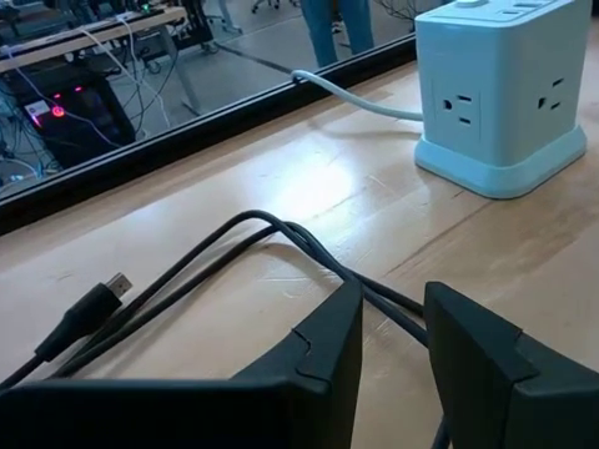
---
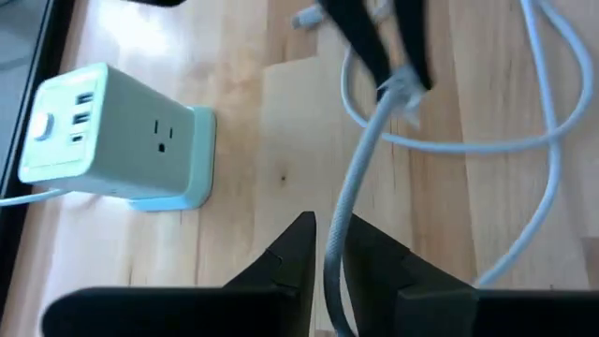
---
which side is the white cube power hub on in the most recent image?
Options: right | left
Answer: left
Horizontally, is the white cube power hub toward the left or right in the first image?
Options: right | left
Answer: right
